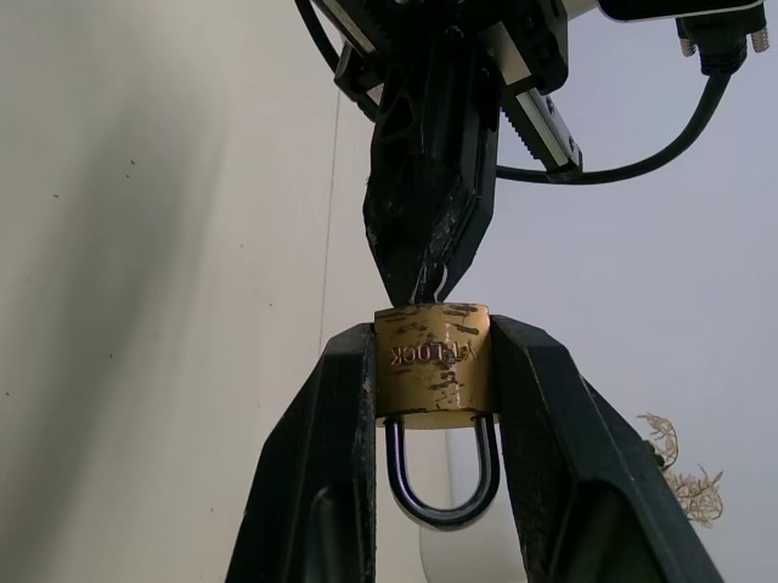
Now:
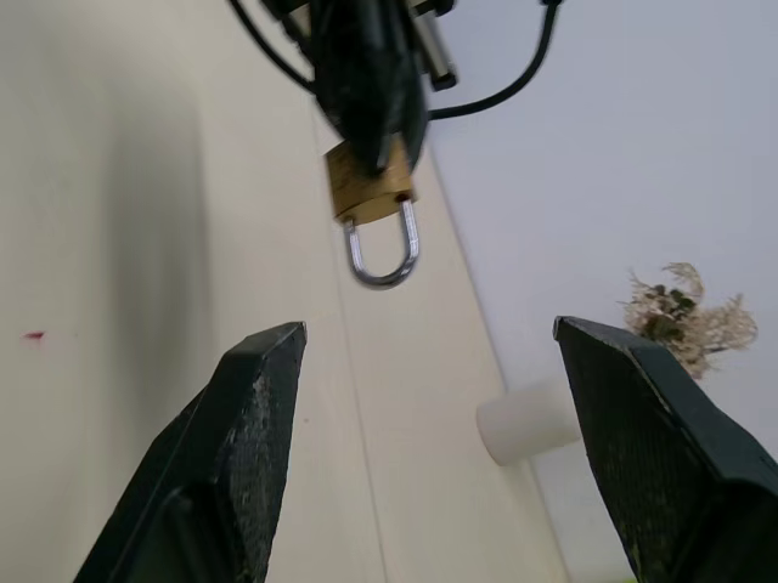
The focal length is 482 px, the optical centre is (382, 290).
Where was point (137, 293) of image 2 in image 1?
[92, 344]
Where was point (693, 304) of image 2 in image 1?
[665, 463]
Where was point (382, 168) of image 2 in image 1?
moved
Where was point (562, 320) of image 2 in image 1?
on the gripper
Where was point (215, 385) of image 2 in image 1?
on the gripper
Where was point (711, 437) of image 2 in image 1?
on the gripper
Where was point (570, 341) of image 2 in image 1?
on the gripper
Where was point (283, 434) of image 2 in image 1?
on the gripper
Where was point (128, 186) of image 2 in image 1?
[120, 208]
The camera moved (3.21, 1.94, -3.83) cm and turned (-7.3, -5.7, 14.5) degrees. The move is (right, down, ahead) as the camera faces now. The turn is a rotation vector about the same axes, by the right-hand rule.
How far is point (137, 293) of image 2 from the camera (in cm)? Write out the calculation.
Match in image 1: (92, 344)
Lens distortion: small
Corrected for the turn = (92, 344) rotated by (7.3, 5.7, -14.5) degrees = (170, 342)
Shift in y = 342 - 293 = 49 px
Pixels from centre = 342 - 290 = 52 px
Depth = (focal length * move down - pixels from centre * move ahead) / shift = (482 * 1.94 - 52 * (-3.83)) / 49 = (935.08 - (-199.16)) / 49 = 1134.24 / 49 = 23.1 cm
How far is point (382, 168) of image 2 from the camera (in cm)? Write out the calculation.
Match in image 1: it moved, so can't triangulate
Estimated depth: about 13.4 cm
